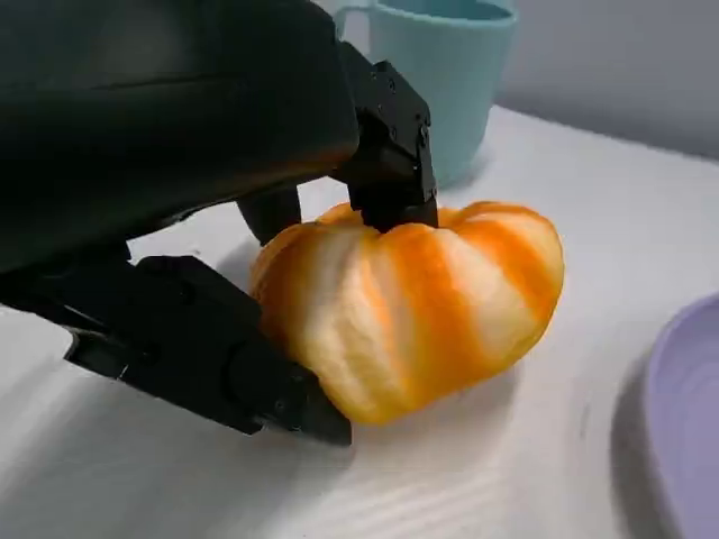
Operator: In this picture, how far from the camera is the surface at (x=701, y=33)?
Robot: ~30.7cm
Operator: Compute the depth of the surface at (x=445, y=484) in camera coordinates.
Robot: ~13.7cm
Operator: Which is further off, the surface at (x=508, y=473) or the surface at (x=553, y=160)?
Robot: The surface at (x=553, y=160)
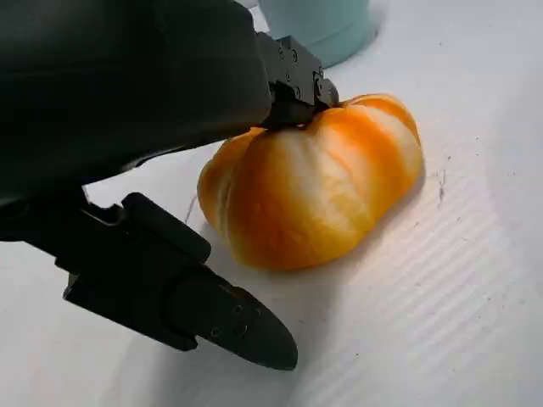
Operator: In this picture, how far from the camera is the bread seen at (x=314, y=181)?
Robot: ~11.6cm
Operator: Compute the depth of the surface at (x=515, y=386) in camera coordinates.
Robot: ~9.1cm
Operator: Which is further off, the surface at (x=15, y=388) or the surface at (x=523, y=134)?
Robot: The surface at (x=15, y=388)
